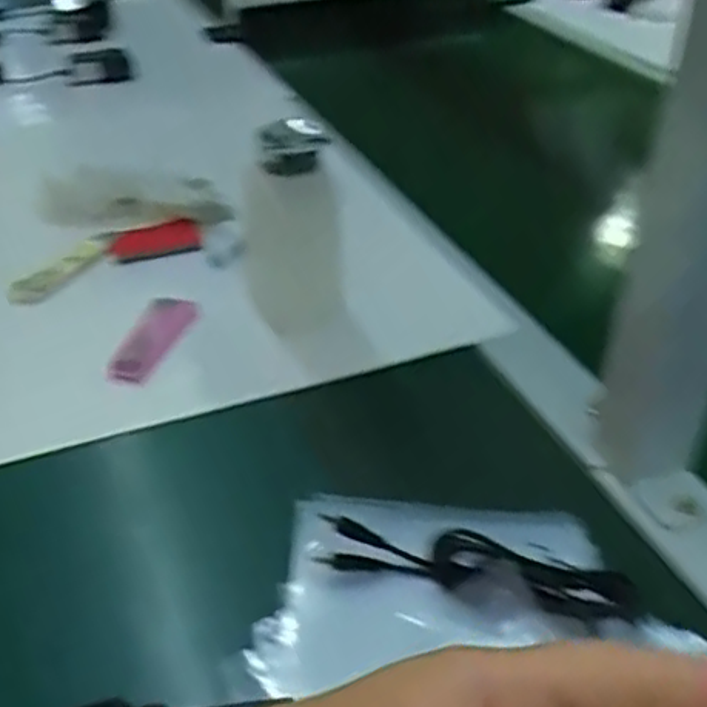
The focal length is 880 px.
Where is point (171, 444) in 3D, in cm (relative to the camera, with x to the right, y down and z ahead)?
(-10.4, 5.2, 49.9)

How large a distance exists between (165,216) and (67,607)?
325mm

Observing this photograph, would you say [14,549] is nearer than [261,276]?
Yes

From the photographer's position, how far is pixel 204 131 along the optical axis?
114.4cm

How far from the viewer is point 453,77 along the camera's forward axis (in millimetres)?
1372

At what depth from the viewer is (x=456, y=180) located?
157.5cm

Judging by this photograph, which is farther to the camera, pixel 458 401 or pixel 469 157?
pixel 469 157

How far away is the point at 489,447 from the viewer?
0.569 meters

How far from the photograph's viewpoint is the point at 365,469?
21.29 inches

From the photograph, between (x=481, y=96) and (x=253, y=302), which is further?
(x=481, y=96)

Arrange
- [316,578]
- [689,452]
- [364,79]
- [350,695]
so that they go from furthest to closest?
[364,79] > [689,452] > [316,578] > [350,695]

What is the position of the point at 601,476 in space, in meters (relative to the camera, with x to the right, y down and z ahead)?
(0.136, 0.068, 0.487)

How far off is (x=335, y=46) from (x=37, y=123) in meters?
0.473

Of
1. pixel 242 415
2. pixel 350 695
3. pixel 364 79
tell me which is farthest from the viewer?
pixel 364 79

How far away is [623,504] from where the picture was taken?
1.581 ft

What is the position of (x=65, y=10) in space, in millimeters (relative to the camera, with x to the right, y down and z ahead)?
(-382, -456, 1149)

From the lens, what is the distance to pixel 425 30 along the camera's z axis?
129.9 centimetres

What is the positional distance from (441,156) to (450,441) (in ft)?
3.347

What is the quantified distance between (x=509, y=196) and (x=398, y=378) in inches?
48.42

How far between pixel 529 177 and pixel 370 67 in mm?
541

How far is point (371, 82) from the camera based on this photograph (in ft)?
4.165

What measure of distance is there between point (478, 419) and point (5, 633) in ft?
1.010

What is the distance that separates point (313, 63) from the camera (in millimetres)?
1242
